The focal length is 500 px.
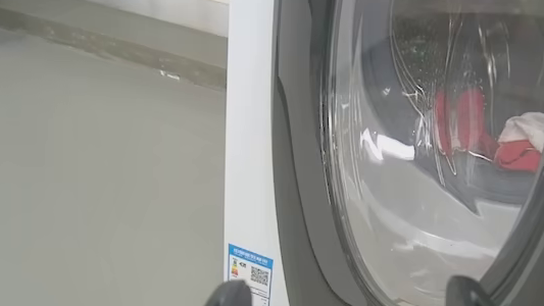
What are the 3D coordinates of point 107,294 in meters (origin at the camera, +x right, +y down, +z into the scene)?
(-0.243, 0.214, 0.761)

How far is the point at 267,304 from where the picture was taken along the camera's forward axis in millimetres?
674

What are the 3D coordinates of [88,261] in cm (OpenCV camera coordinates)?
(-29.0, 17.7, 82.4)

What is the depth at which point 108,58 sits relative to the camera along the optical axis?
1463mm

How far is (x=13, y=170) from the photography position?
104.2 cm

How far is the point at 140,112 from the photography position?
1256 mm

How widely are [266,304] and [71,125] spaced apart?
739mm

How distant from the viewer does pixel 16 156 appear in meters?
1.084

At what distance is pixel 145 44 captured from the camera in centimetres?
130.0

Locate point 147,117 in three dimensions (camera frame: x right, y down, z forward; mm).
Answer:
(-287, -77, 1239)

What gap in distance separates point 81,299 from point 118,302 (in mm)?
55

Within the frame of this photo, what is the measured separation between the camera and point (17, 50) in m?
1.562

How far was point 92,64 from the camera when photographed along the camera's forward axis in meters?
1.470

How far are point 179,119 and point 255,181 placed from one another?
67.6 centimetres

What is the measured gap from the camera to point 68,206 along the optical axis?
0.946 meters
